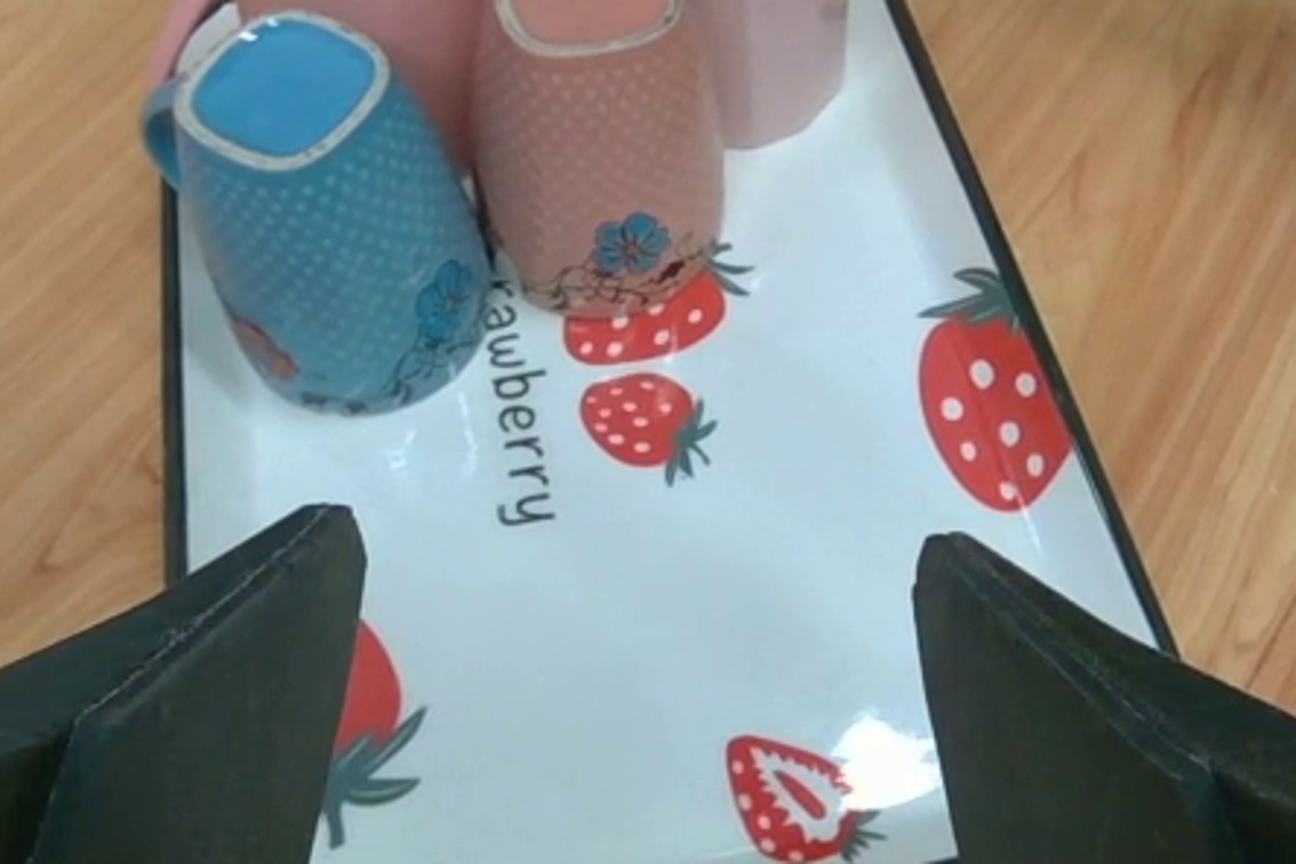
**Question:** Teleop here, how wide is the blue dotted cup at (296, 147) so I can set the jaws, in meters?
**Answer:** 0.070 m.

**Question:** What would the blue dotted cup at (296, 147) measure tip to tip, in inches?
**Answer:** 4.7 in.

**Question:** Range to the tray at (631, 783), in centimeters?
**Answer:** 33.5 cm.

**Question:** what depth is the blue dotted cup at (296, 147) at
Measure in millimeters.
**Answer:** 312 mm.

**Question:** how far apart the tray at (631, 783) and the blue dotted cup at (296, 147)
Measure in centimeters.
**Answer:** 18.6 cm.

